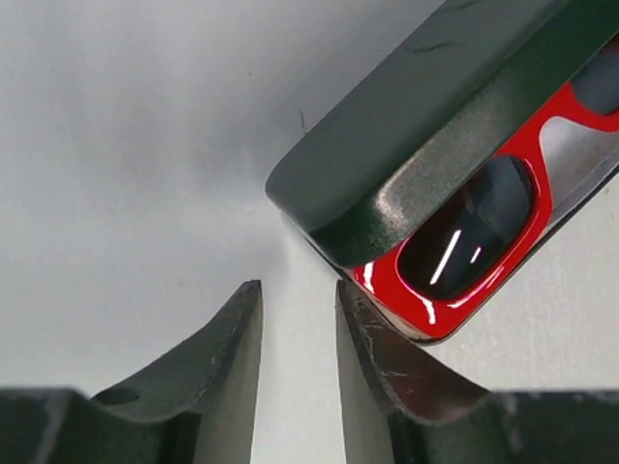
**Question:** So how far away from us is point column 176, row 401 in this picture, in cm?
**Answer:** The depth is 6.9 cm.

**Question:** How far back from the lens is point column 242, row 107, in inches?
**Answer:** Roughly 7.0 in from the viewpoint.

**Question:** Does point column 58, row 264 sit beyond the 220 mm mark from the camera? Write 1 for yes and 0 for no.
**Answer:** 0

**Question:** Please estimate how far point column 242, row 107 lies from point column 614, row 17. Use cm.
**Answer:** About 11.0 cm apart.

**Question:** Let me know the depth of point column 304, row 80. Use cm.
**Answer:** About 17.9 cm from the camera.

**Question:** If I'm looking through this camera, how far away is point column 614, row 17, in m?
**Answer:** Maybe 0.109 m.

